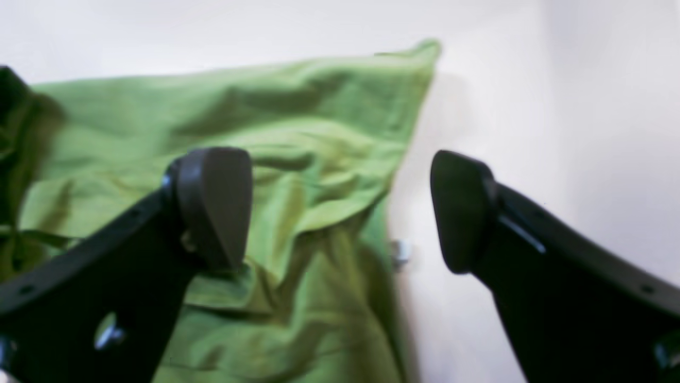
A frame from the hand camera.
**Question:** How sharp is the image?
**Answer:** Soft and somewhat blurry

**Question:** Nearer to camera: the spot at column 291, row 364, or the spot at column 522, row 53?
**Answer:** The spot at column 291, row 364

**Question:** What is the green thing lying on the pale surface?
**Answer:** It is a piece of soft, wrinkled fabric.

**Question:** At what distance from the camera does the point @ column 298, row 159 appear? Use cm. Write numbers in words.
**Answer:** Sixteen centimetres

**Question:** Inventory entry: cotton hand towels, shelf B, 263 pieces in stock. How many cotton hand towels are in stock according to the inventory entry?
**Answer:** 263 pieces

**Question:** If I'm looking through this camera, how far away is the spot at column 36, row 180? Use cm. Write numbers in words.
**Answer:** Seventeen centimetres

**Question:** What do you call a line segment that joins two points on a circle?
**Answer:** A line segment joining two points on a circle is called a chord.

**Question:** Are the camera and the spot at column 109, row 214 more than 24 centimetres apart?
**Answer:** No

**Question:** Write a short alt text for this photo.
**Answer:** Two dark gripper fingers reach toward a crumpled piece of cloth on a pale surface.

